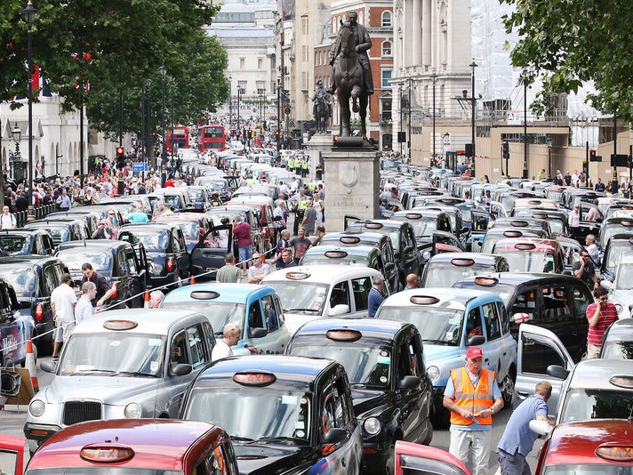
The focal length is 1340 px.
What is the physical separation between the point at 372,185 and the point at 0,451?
98.5 feet

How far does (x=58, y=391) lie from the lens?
14141 millimetres

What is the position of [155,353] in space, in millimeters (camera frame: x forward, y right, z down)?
(14825, -1784, 1283)

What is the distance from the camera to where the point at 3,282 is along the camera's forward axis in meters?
20.7

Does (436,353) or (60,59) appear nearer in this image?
(436,353)

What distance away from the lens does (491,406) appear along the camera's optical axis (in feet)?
42.3

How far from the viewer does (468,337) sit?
17279 mm

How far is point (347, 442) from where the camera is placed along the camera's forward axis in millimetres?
12032

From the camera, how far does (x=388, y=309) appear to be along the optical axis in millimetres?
17821

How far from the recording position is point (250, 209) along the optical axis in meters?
39.2

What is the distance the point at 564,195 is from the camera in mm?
50584

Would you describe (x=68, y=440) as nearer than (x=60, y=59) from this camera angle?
Yes

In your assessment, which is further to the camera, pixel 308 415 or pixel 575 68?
pixel 575 68

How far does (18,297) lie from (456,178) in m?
47.4

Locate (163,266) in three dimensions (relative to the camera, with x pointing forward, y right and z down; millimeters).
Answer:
(29809, -3410, 642)

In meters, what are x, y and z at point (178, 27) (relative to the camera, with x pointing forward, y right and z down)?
(46.88, -4.83, -7.35)

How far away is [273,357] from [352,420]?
0.94 m

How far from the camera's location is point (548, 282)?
20579mm

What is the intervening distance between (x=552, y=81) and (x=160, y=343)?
13474 mm

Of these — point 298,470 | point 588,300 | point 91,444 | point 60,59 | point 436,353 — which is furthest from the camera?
point 60,59

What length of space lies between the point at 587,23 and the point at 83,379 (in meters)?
14.2

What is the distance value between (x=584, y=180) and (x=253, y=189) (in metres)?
25.3

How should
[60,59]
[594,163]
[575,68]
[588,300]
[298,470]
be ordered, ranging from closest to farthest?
[298,470], [588,300], [575,68], [60,59], [594,163]
